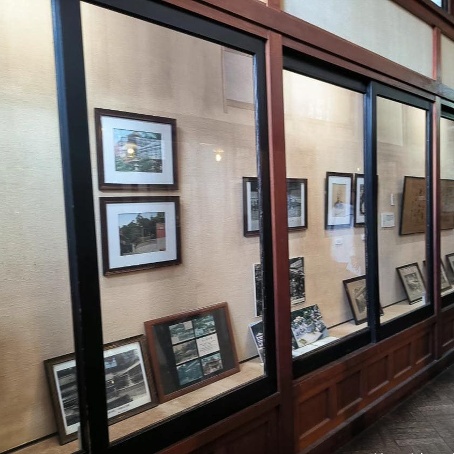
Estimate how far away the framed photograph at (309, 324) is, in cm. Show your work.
Endpoints: (292, 339), (326, 326)
True size: about 25.4 cm
Apparent size = sqrt((326 - 292)^2 + (339 - 326)^2) = 36 px
Focal length: about 420 px
Depth = focal length * true size / apparent size = 420 * 25.4 / 36 = 296.3 cm
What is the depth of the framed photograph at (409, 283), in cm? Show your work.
Endpoints: (405, 264), (418, 302)
True size: about 35.9 cm
Apparent size = sqrt((418 - 405)^2 + (302 - 264)^2) = 40 px
Depth = focal length * true size / apparent size = 420 * 35.9 / 40 = 376.9 cm
